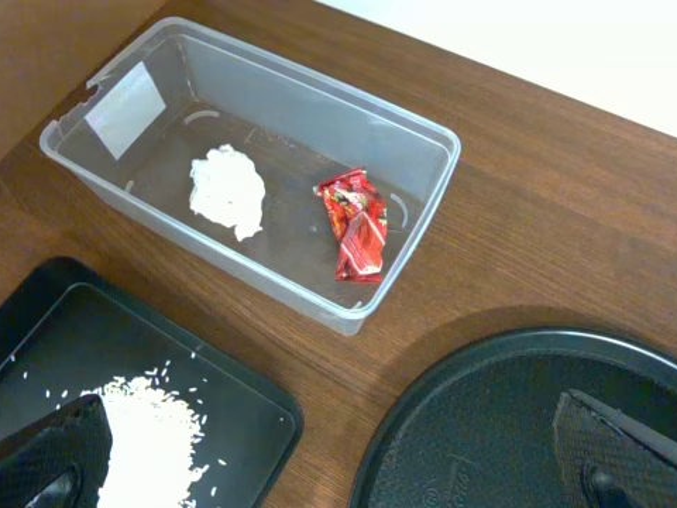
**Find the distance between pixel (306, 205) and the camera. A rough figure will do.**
0.46 m.

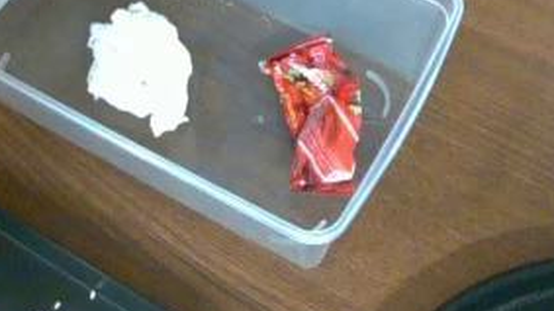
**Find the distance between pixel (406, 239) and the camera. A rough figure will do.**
0.41 m.

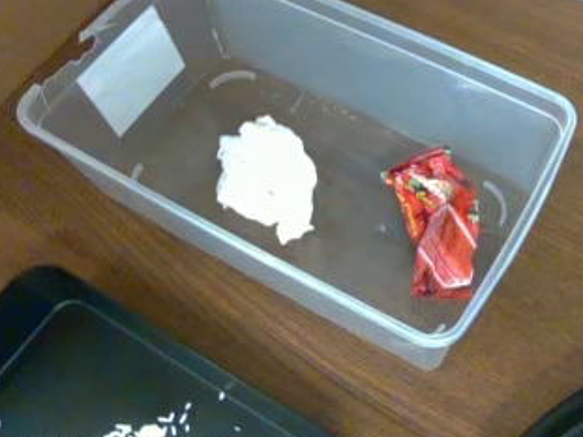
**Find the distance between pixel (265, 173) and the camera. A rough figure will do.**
0.45 m.

